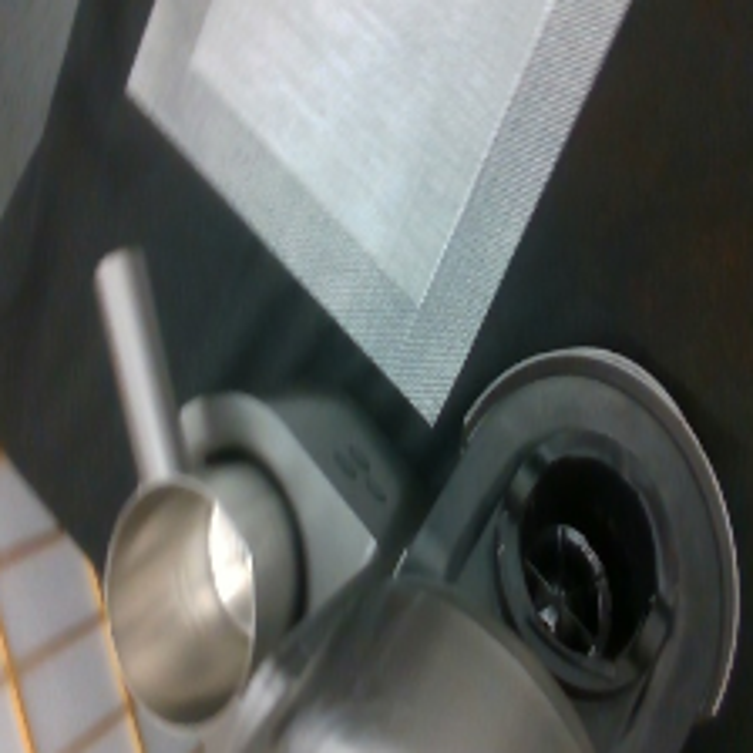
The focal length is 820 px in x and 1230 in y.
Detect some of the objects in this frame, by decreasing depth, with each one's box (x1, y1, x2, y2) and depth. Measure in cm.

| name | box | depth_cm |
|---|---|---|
| silver placemat | [128, 0, 629, 424] | 58.7 |
| metal cup with handle | [94, 249, 299, 723] | 52.4 |

